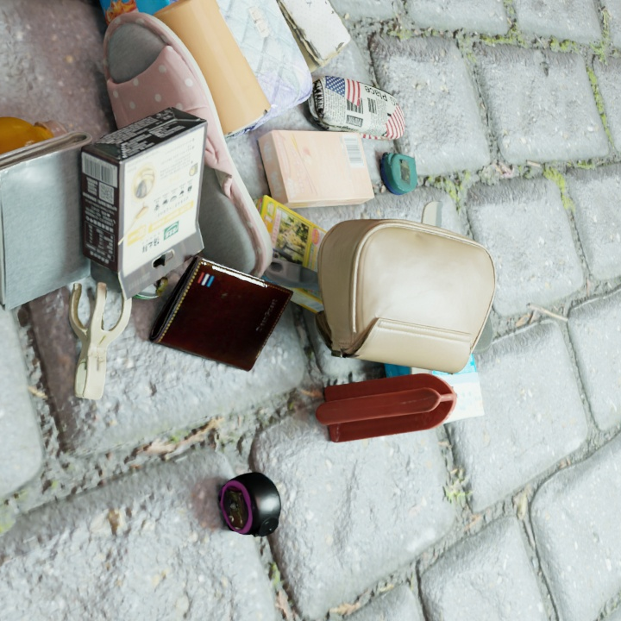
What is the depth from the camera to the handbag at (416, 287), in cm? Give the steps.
Opposite edges: (319, 289), (495, 289)
Physical size parallel to the image plane ≈ 18.0 cm
Size in pixels = 495 - 319 = 176 px
Focal length ≈ 790 px
Distance = focal length · physical size / size in pixels = 790 · 18.0 / 176 = 80.8 cm
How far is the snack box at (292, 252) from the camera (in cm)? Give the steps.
Opposite edges: (264, 195), (318, 312)
Physical size parallel to the image plane ≈ 14.1 cm
Size in pixels = √((318 - 264)² + (312 - 195)²) = 129 px
Distance = focal length · physical size / size in pixels = 790 · 14.1 / 129 = 86.3 cm
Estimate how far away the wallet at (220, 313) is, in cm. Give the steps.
Opposite edges: (169, 296), (272, 334)
Physical size parallel to the image plane ≈ 10.5 cm
Size in pixels = √((272 - 169)² + (334 - 296)²) = 110 px
Distance = focal length · physical size / size in pixels = 790 · 10.5 / 110 = 75.4 cm
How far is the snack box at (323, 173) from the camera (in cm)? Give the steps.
Opposite edges: (264, 168), (368, 168)
Physical size parallel to the image plane ≈ 12.1 cm
Size in pixels = 368 - 264 = 104 px
Distance = focal length · physical size / size in pixels = 790 · 12.1 / 104 = 91.9 cm
